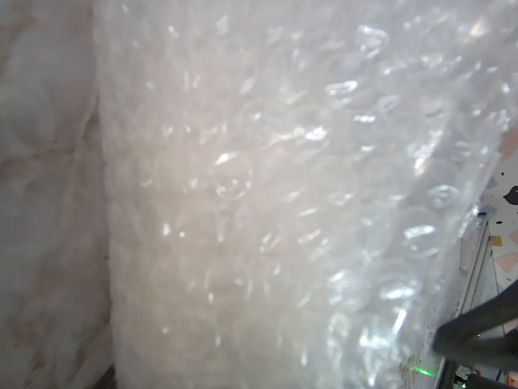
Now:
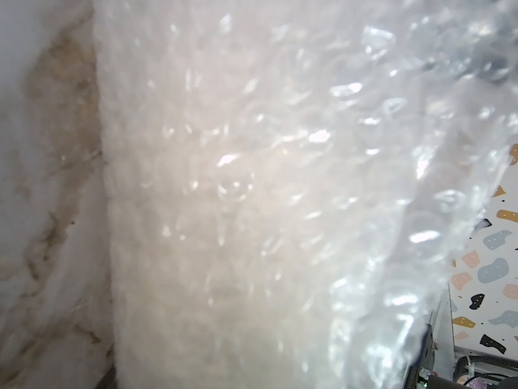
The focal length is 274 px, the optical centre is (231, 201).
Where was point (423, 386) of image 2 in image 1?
[462, 387]
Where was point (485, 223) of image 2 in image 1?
out of view
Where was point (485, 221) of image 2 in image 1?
out of view
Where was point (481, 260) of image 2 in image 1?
out of view
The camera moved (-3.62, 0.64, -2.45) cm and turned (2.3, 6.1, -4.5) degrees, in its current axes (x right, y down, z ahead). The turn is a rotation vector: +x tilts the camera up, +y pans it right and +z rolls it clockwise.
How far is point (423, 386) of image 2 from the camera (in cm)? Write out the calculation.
In image 1: (462, 387)
Lens distortion: small, but non-square pixels can throw off triangulation
Estimated depth: about 35.1 cm
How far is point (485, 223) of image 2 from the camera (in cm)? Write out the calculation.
In image 1: out of view, so can't triangulate
Estimated depth: about 49.7 cm
